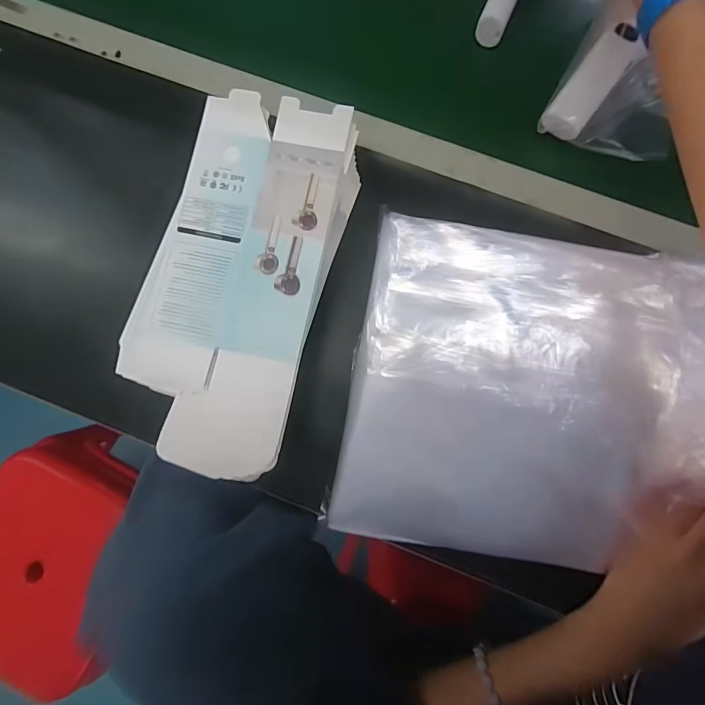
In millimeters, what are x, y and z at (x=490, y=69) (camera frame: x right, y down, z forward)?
(152, -316, 411)

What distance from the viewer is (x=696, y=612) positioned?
0.773 feet

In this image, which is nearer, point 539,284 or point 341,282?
point 539,284

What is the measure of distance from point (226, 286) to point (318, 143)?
0.414ft

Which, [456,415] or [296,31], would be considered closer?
[456,415]

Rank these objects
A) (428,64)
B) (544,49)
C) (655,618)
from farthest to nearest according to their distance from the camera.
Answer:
(428,64)
(544,49)
(655,618)

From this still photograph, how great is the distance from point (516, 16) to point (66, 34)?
43.6cm

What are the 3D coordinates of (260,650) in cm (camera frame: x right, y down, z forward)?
(-6.1, 19.8, 28.7)

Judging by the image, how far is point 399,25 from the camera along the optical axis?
412 millimetres

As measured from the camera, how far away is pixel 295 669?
0.983 feet

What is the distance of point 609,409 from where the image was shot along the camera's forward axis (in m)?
0.283

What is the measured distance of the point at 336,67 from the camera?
1.409 feet

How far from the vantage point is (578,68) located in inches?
11.85

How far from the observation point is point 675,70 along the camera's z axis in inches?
8.46

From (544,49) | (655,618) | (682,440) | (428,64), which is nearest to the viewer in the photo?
(655,618)

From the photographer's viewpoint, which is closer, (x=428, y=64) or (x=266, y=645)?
(x=266, y=645)

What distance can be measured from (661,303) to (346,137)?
10.65 inches

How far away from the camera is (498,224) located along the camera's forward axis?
32.7cm

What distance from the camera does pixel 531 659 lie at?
0.960 feet

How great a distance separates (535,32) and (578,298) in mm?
304

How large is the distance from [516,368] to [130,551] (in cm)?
28.3

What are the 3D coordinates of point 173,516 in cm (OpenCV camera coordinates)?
(-11.8, 10.8, 28.2)

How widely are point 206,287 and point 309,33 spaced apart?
324 mm
